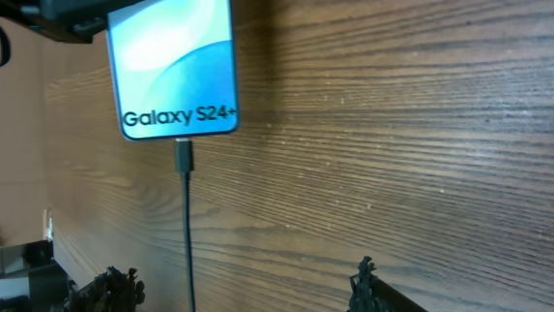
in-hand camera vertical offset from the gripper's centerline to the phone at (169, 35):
up 68mm
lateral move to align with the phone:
left 47mm
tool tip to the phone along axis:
135mm
